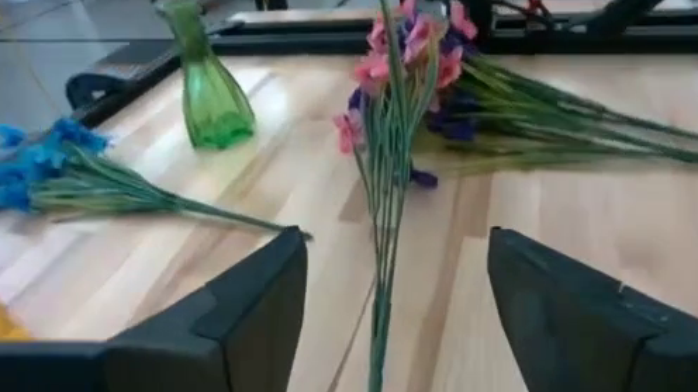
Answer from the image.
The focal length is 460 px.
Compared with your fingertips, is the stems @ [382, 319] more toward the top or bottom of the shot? Bottom.
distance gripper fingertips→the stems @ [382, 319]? Approximately 14.3 centimetres.
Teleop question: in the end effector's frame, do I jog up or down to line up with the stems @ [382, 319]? Down.
